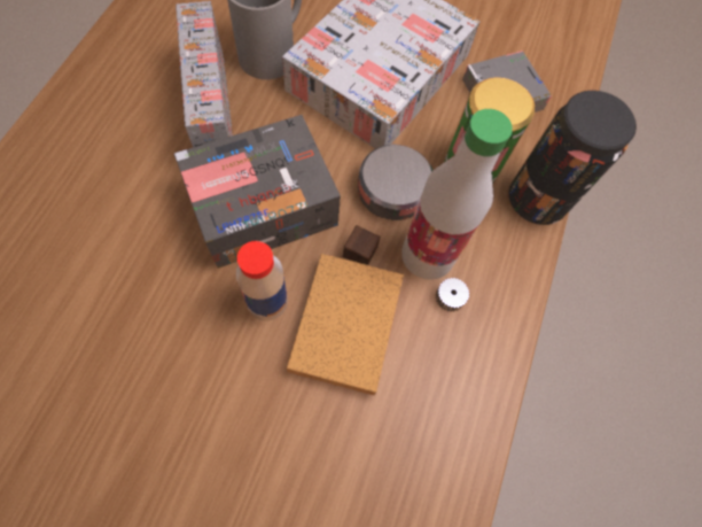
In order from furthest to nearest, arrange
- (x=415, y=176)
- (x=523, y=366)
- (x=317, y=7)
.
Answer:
1. (x=317, y=7)
2. (x=415, y=176)
3. (x=523, y=366)

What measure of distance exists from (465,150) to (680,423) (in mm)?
1249

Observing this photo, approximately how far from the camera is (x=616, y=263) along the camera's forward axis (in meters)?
1.447

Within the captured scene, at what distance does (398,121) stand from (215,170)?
0.717 feet

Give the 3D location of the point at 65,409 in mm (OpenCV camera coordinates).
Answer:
(-273, 140, 500)

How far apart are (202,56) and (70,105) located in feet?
0.656

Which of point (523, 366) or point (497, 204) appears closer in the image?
point (523, 366)

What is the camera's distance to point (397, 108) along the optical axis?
23.07 inches

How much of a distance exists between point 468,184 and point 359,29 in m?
0.317

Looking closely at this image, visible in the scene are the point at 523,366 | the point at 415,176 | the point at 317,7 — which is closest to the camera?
the point at 523,366

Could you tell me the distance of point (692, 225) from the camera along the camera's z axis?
1.508 m

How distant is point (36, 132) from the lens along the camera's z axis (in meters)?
0.615

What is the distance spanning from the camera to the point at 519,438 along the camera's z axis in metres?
1.254

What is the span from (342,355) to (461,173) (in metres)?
0.214

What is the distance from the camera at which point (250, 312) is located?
547 millimetres

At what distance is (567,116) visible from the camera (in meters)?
0.478

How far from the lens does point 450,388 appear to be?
1.736 feet

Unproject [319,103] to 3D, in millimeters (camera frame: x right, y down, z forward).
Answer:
(-38, -194, 634)

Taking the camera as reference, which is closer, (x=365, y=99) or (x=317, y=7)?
(x=365, y=99)

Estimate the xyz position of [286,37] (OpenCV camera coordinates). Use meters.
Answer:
(-0.077, -0.269, 0.621)

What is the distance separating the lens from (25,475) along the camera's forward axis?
47.6 centimetres

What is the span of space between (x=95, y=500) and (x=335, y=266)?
31.0 centimetres
